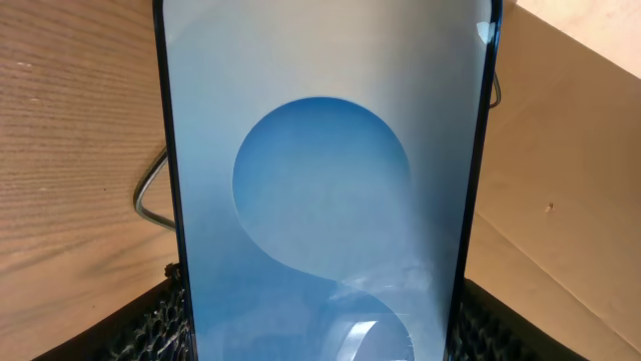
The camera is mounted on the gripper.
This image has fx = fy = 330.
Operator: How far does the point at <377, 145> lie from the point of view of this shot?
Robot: It's about 3.0 inches away.
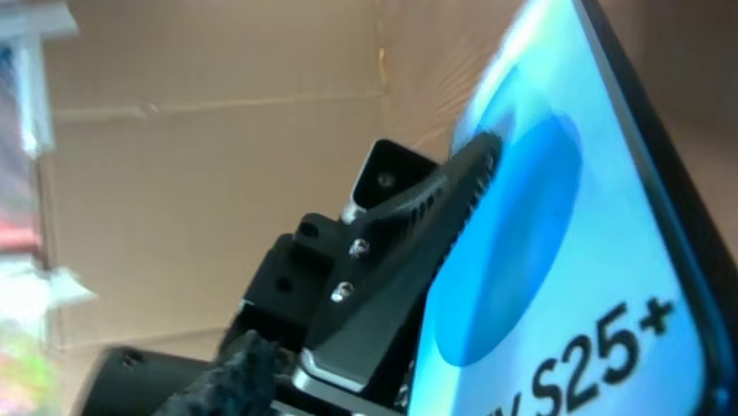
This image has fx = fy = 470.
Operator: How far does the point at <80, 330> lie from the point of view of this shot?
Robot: It's about 29.6 inches away.
